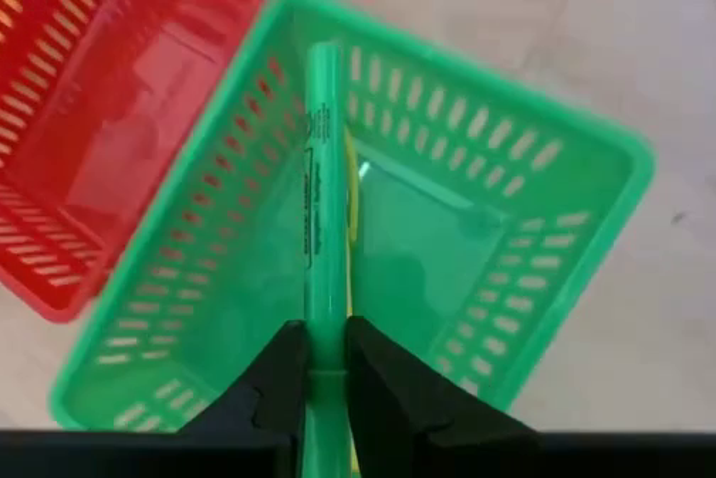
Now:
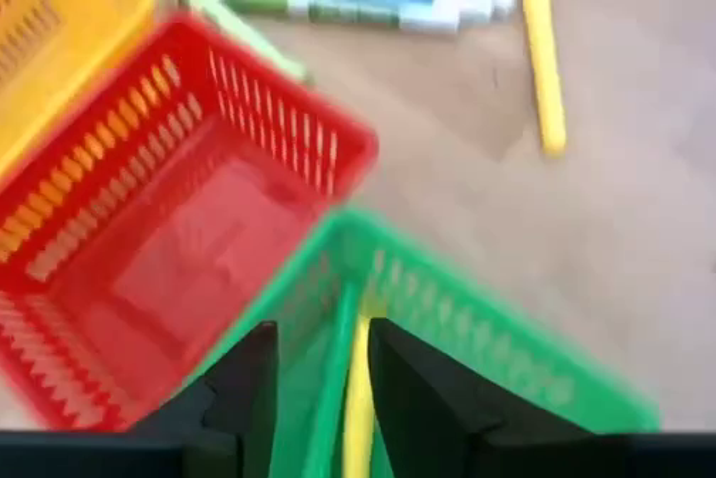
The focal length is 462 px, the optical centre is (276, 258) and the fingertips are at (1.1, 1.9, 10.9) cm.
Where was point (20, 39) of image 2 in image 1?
out of view
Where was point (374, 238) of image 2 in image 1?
[332, 19]
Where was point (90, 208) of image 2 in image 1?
[24, 78]
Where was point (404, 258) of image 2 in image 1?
[364, 40]
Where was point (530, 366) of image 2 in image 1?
[512, 130]
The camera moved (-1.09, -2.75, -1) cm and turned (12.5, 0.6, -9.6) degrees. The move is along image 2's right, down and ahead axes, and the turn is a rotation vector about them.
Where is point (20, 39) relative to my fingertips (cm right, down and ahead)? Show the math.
Same point in image 1: out of view, so can't triangulate
Depth: about 26.4 cm
Right of the camera: about -14.8 cm
Down from the camera: about -12.7 cm
Offset = (right, down, depth) - fingertips = (-14.8, -12.7, 26.4) - (1.1, 1.9, 10.9) = (-15.9, -14.6, 15.5) cm
Between the fingers? no
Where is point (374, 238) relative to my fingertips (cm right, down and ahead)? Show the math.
Same point in image 1: (332, 19)
Lens distortion: small
Corrected for the turn = (332, 19) rotated by (-12.5, -0.6, 9.6) degrees = (351, 146)
Shift in y = 146 - 238 = -92 px
Pixels from centre = 146 - 258 = -112 px
Depth = (focal length * move down - pixels from centre * move ahead) / shift = (462 * (-2.75) - (-112) * (-1)) / (-92) = (-1270.5 - 112) / (-92) = -1382.5 / (-92) = 15.0 cm
Right of the camera = (x - centre x) * depth / focal length = (374 - 276) * 15.0 / 462 = 3.2 cm
Down from the camera = (y - centre y) * depth / focal length = (238 - 258) * 15.0 / 462 = -0.6 cm
Offset = (right, down, depth) - fingertips = (3.2, -0.6, 15.0) - (1.1, 1.9, 10.9) = (2.1, -2.5, 4.1) cm
Between the fingers? no
